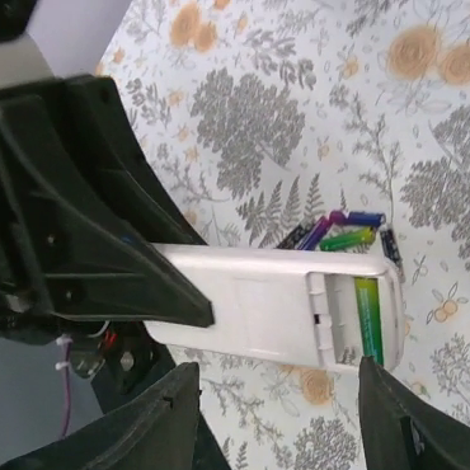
how far left-right is the green battery at (x=363, y=236) relative to the hand
A rough figure will do. Tell me briefly.
Close to 6 cm to the right.
Along the direction of approach, how far does the green battery at (x=363, y=236) lie ahead of the tips? A rough figure will do. Tell me briefly.
19 cm or so.
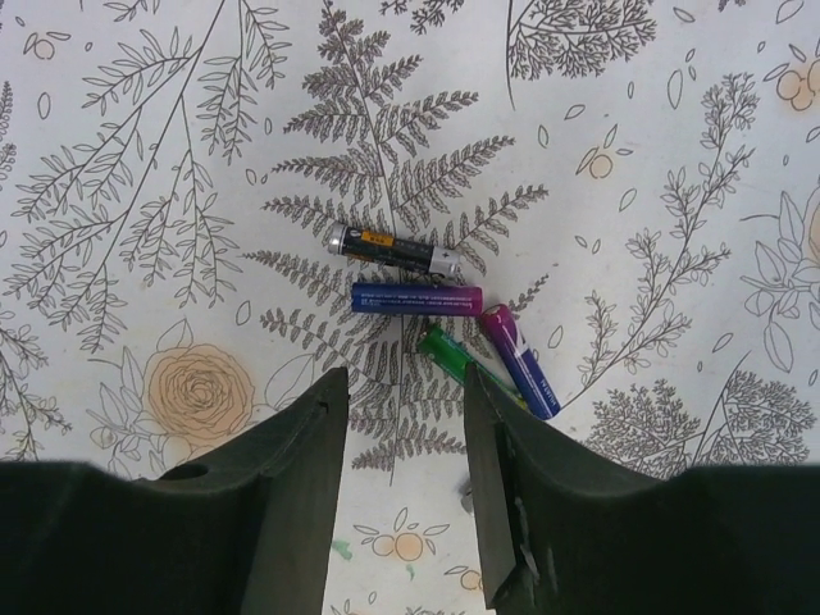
how far left-right is the green battery at (x=437, y=345) relative to the hand
A rough figure will do. Tell me briefly.
Close to 1 cm to the right.
Along the direction of approach, how far does the green battery at (x=437, y=345) lie ahead of the tips? A rough figure will do. Tell me briefly.
2 cm or so.
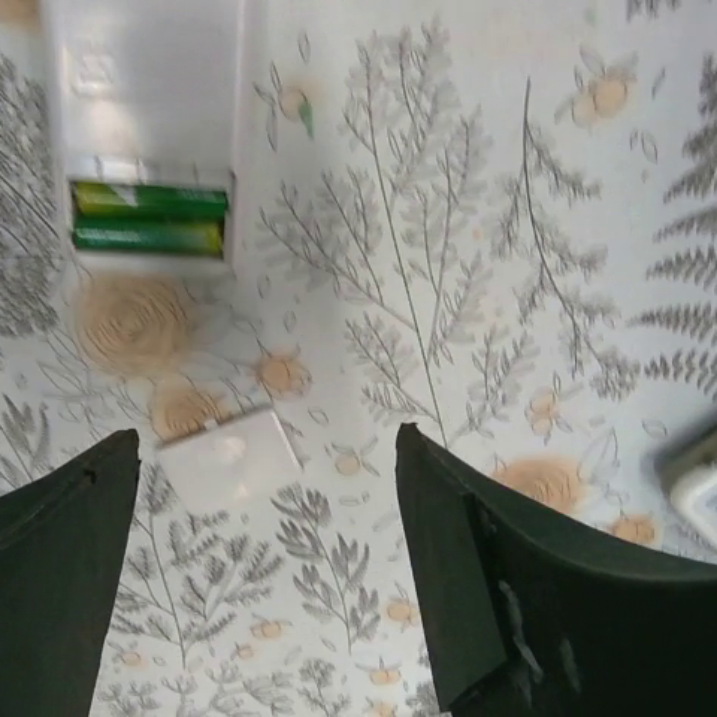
how far left-right is the battery at (x=97, y=200) relative to the hand
A rough figure will do. Tell me briefly.
Close to 5 cm to the left.
Along the direction of approach, how far does the battery at (x=97, y=200) lie ahead of the tips? A rough figure will do. Tell me briefly.
6 cm or so.
